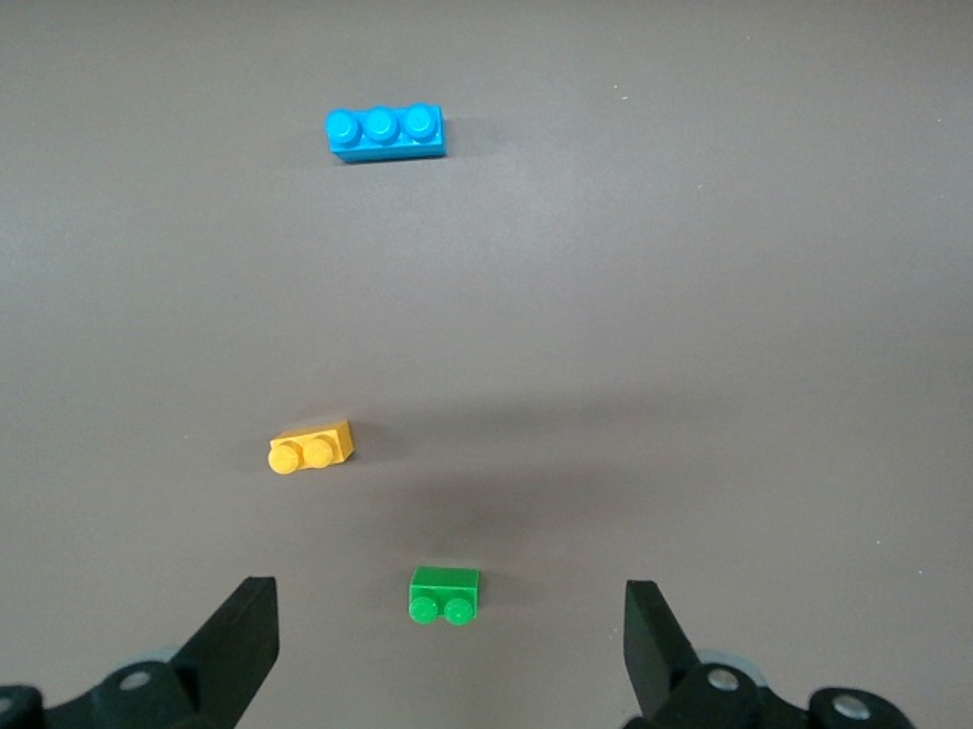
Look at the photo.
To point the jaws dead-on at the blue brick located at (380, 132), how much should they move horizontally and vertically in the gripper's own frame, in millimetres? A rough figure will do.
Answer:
left by 81 mm, then up by 229 mm
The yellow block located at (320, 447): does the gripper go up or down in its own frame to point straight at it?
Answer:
down
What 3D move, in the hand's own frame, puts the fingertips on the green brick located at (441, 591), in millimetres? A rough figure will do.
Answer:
left by 36 mm, then down by 174 mm, then forward by 363 mm
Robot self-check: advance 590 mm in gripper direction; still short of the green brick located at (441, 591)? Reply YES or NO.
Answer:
NO
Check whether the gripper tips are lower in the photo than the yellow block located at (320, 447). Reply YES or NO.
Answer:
YES
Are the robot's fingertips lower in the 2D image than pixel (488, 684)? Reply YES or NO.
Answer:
NO
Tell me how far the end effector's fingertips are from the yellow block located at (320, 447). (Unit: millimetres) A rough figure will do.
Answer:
~378 mm
